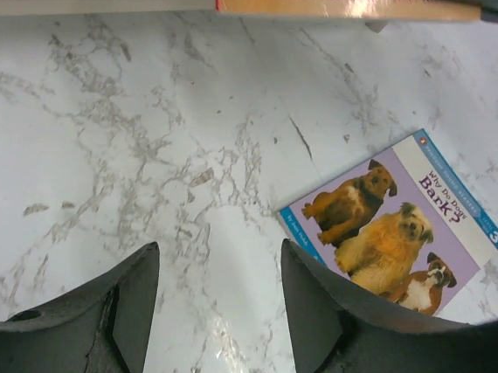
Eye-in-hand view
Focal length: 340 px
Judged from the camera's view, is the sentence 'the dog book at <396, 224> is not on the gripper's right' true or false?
False.

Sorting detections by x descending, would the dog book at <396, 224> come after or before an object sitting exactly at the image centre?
Before.

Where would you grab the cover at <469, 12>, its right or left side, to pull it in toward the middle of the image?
Left.

